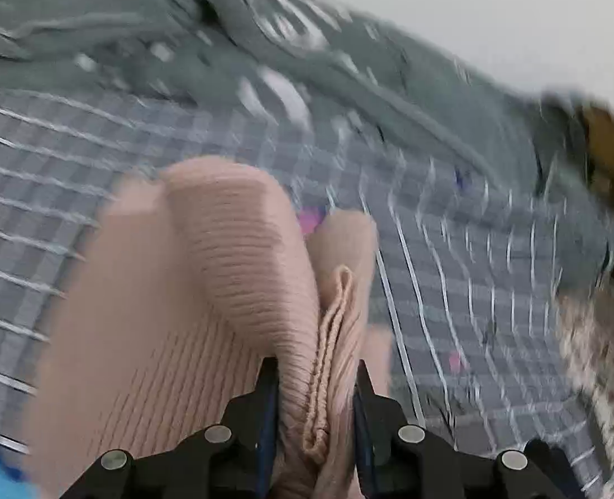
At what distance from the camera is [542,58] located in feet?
2.054

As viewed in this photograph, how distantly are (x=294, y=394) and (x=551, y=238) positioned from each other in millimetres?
540

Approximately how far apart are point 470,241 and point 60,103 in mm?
580

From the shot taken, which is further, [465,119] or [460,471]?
[465,119]

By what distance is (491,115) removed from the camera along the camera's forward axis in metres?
0.490

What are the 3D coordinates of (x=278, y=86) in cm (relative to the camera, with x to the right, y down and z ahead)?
(-3.7, -21.0, 40.5)

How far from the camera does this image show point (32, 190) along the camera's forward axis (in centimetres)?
25.3

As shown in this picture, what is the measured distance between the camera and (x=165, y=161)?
34.0 centimetres

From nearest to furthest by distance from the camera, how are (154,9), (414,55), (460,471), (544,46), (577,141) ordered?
1. (460,471)
2. (154,9)
3. (577,141)
4. (414,55)
5. (544,46)

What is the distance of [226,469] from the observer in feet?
0.222

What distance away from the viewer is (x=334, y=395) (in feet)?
0.317

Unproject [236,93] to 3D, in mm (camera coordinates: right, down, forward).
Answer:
(-89, -198, 395)

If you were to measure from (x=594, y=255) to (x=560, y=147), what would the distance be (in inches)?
8.11

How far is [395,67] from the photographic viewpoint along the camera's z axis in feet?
1.533

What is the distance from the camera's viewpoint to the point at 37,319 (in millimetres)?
181

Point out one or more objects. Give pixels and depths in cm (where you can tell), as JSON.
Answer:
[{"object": "checked blanket", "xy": [458, 285], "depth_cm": 37.9}, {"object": "pink sweater", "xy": [228, 285]}]

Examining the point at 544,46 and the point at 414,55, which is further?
the point at 544,46

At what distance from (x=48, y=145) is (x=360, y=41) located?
0.462 m
